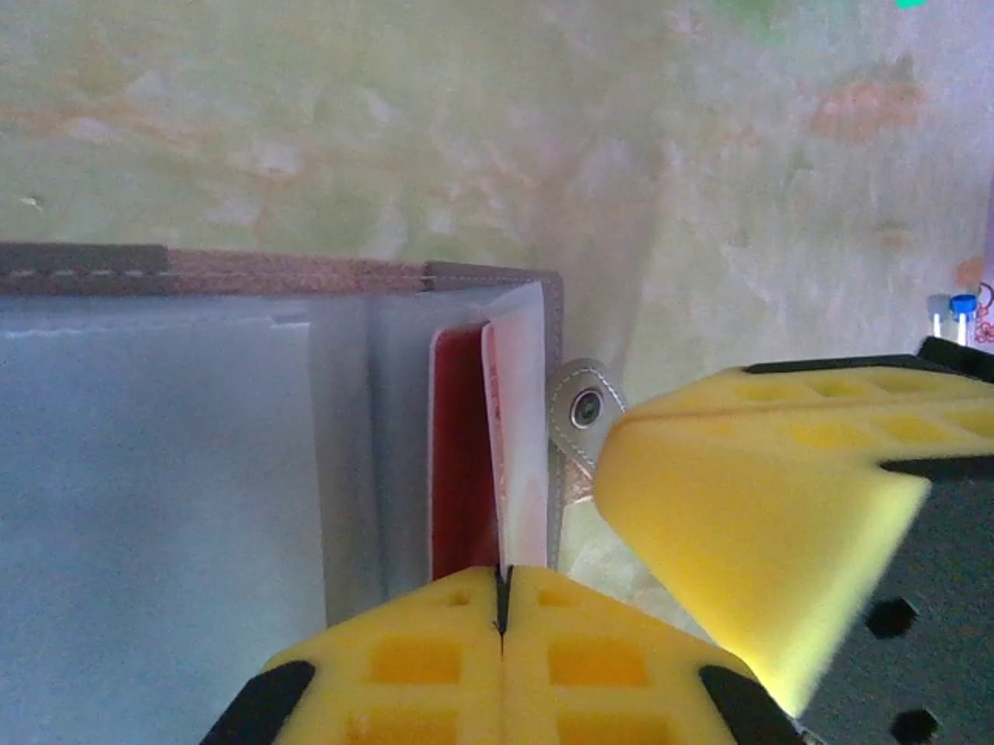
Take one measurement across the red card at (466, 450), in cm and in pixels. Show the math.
Actual size: about 1.1 cm
Edges: (430, 453), (490, 449)
Apparent size = sqrt((490 - 430)^2 + (453 - 449)^2) = 60 px
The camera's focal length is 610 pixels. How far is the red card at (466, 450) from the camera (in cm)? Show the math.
Depth = focal length * actual size / apparent size = 610 * 1.1 / 60 = 11.2 cm
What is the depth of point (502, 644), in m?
0.066
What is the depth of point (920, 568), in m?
0.072
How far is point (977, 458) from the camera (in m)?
0.075
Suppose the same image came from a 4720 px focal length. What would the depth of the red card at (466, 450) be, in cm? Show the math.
Depth = focal length * actual size / apparent size = 4720 * 1.1 / 60 = 86.5 cm
